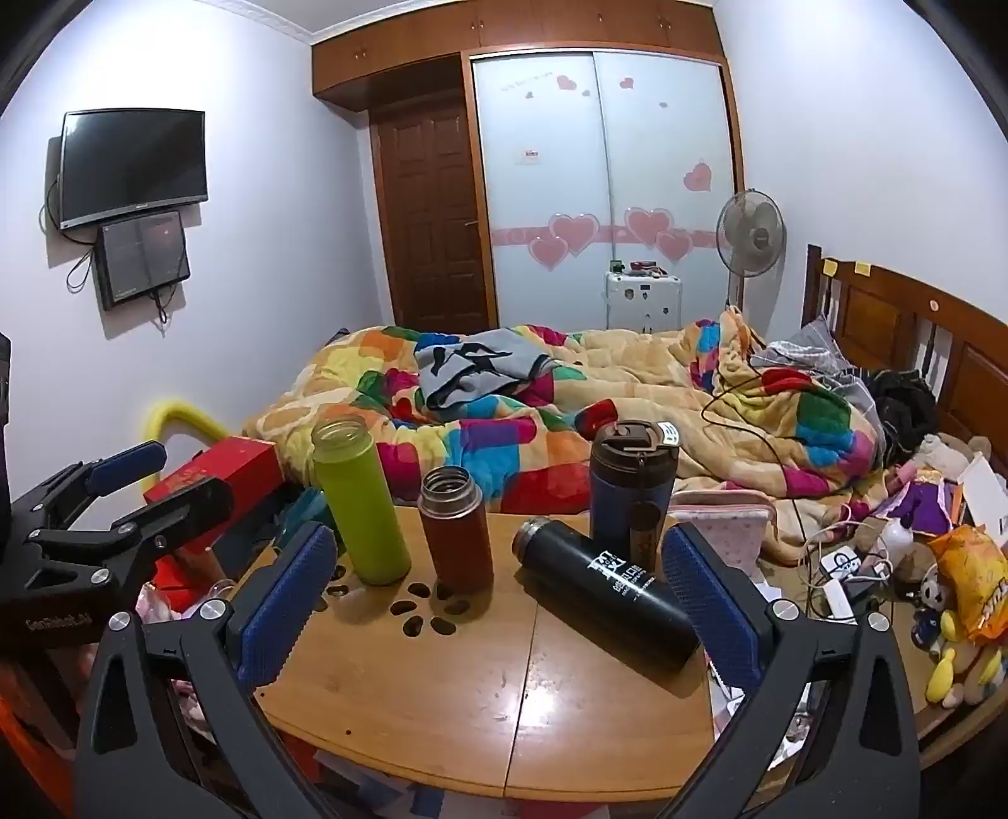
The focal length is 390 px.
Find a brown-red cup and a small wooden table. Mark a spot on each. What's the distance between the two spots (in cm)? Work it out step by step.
Brown-red cup: at (454, 531), depth ≈ 33.3 cm
Small wooden table: at (478, 712), depth ≈ 25.2 cm
Offset across the image ≈ 14.2 cm
Depth offset = 33.3 − 25.2 = 8.1 cm
Total distance = √(offset across the image² + depth offset²) = √(14.2² + 8.1²) = 16.3 cm
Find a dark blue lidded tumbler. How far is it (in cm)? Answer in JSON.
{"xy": [630, 488], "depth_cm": 31.5}
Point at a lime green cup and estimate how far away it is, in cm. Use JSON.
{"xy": [360, 500], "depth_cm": 33.9}
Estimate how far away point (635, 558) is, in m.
0.34
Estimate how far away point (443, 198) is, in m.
2.54
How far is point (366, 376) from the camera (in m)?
1.13
